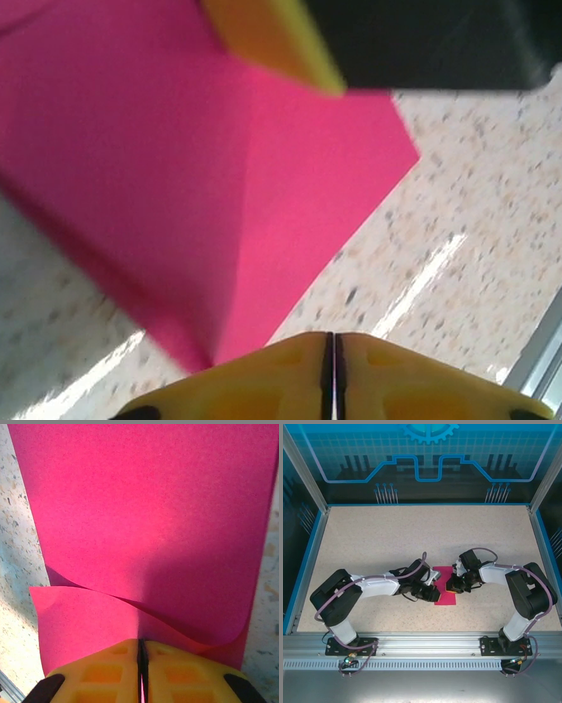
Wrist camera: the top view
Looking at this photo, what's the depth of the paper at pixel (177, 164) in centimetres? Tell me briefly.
11 centimeters from the camera.
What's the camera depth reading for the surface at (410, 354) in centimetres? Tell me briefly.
About 8 centimeters.
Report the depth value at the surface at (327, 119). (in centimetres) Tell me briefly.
About 13 centimeters from the camera.
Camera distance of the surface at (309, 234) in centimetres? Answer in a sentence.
The surface at (309, 234) sits about 14 centimeters away.
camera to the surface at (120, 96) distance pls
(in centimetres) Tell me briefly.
About 10 centimeters from the camera.
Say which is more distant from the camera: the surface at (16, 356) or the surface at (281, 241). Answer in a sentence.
It's the surface at (281, 241).
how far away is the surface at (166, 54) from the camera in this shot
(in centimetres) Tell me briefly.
Roughly 11 centimeters from the viewpoint.
